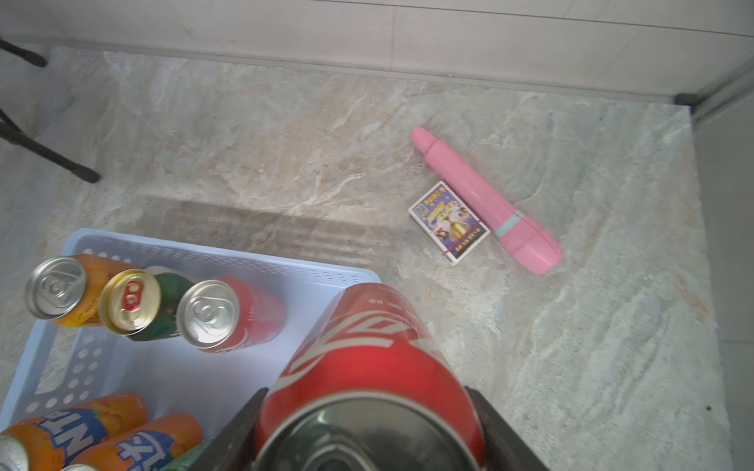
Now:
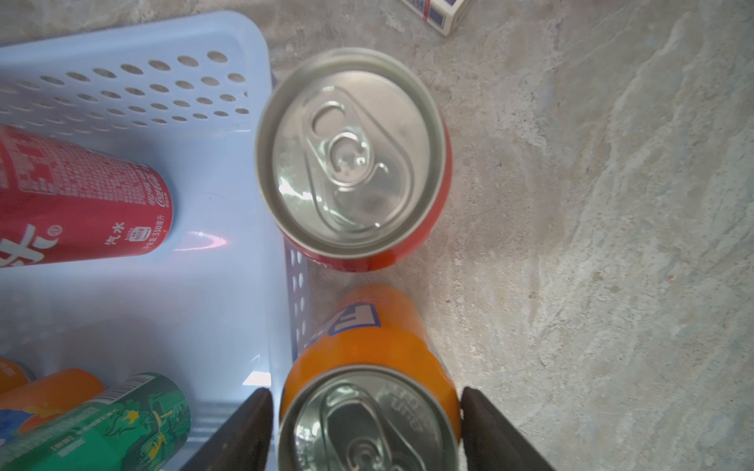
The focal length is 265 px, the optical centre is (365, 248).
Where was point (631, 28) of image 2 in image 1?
[541, 285]
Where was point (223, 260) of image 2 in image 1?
hidden
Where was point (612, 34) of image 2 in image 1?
[532, 285]
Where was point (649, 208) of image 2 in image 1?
[553, 381]
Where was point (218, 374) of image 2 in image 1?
hidden
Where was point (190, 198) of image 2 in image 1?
[296, 316]
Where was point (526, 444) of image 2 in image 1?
on the gripper
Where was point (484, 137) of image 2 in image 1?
[468, 321]
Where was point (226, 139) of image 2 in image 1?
[326, 288]
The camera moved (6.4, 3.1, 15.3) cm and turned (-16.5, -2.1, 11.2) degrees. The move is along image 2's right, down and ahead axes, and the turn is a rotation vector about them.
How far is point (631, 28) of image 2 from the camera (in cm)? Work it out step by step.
Same point in image 1: (541, 285)
Lens distortion: small, but non-square pixels can throw off triangulation
Depth by eye ≈ 16.5 cm
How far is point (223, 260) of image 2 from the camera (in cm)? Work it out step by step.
Same point in image 1: hidden, so can't triangulate
Depth by eye ≈ 20.2 cm
